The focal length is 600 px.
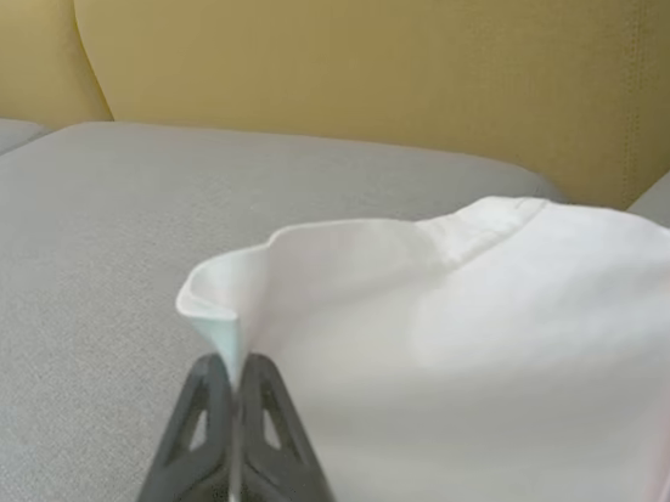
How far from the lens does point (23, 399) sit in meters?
0.42

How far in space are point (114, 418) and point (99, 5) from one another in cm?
102.3

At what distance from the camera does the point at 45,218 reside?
706 mm

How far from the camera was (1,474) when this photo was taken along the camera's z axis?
1.249 feet

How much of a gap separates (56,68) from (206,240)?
106.8cm

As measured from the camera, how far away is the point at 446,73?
68.0 centimetres

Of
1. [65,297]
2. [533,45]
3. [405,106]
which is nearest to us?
[65,297]

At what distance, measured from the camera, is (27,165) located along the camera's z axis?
97.2 centimetres

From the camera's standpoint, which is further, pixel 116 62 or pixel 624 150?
pixel 116 62

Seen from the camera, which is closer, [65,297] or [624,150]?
[65,297]

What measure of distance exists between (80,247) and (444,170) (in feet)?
1.24

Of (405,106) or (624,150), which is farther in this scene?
(405,106)

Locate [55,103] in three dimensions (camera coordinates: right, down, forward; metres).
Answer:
(-0.709, -0.380, 1.468)

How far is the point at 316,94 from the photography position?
32.58 inches

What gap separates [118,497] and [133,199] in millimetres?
420

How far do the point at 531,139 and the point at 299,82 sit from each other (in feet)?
1.10

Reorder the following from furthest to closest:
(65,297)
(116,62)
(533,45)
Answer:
(116,62), (533,45), (65,297)

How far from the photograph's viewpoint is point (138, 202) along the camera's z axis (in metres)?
0.67

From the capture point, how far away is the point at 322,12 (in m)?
0.76

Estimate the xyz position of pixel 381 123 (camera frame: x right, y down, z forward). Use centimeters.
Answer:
(5.3, -15.4, 76.9)

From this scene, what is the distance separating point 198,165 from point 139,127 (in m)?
0.37

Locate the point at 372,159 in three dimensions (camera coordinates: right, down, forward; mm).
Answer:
(38, -96, 669)

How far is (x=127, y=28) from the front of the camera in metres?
1.11
